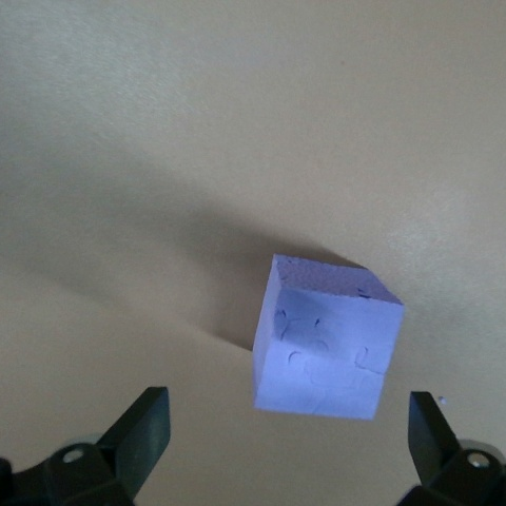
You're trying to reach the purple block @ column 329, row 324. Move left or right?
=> right
